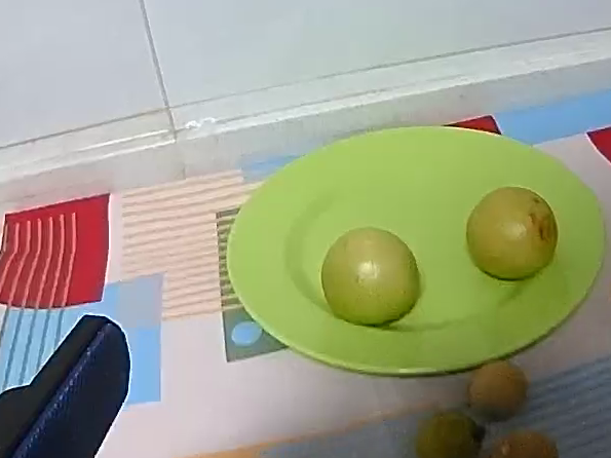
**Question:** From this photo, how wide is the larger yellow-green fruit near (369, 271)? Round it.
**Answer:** I'd put it at 5 cm.

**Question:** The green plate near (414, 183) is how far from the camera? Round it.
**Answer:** That's 42 cm.

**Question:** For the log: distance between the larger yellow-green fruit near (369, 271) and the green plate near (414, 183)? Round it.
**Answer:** Looks like 12 cm.

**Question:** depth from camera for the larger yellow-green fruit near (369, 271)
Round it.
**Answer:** Looks like 31 cm.

